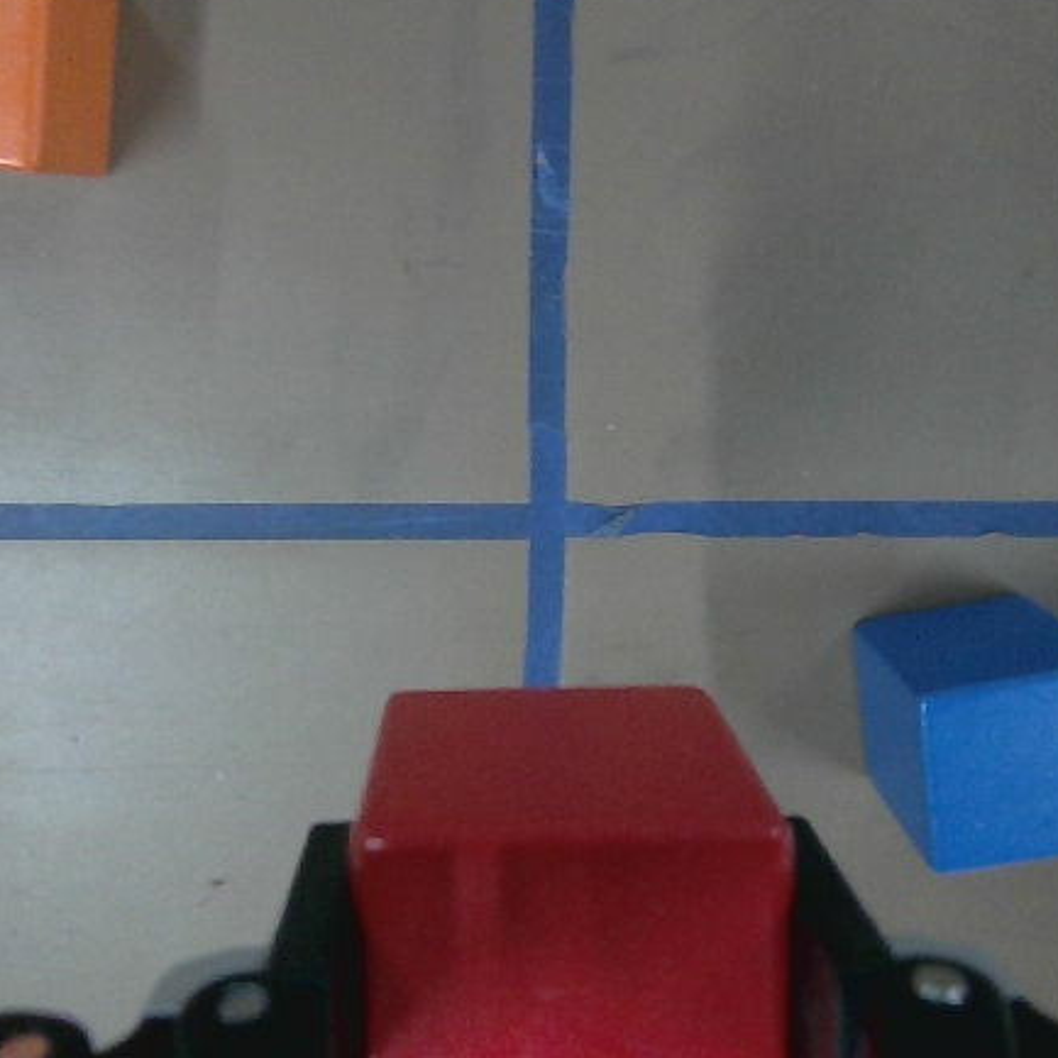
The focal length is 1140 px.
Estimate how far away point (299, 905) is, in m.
0.132
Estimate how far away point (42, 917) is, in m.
0.335
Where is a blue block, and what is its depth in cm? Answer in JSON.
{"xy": [995, 714], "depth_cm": 26.7}
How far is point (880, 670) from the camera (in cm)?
29.5
